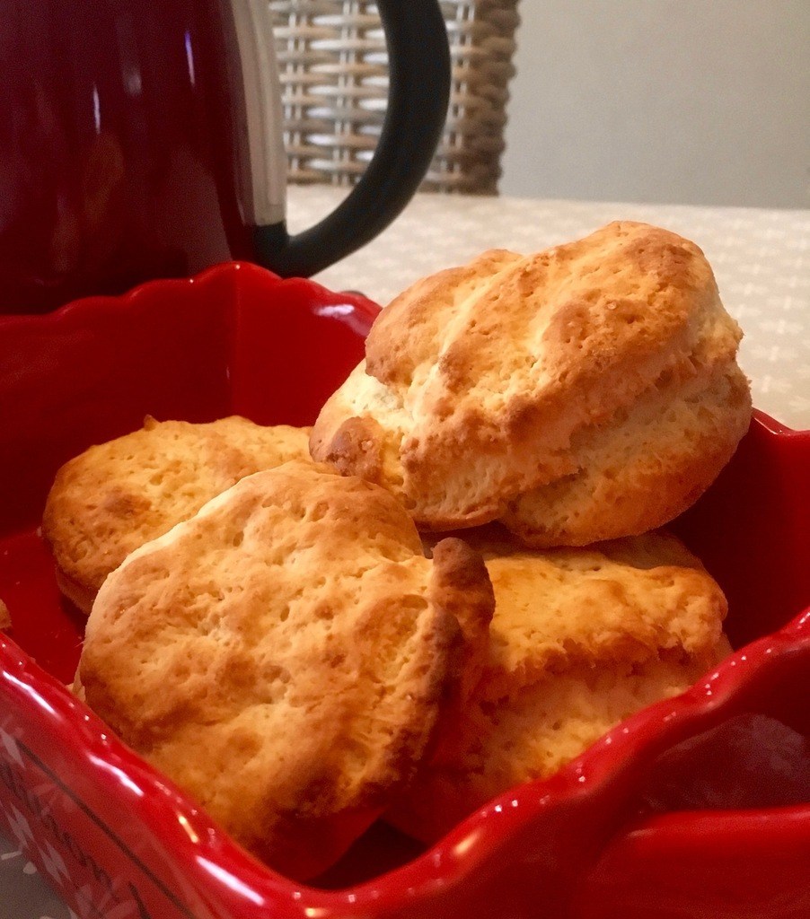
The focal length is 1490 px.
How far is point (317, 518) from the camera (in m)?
0.224
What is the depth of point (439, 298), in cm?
26.7
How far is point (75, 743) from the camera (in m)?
0.193
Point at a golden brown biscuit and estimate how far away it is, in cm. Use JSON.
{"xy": [550, 391], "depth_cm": 23.2}
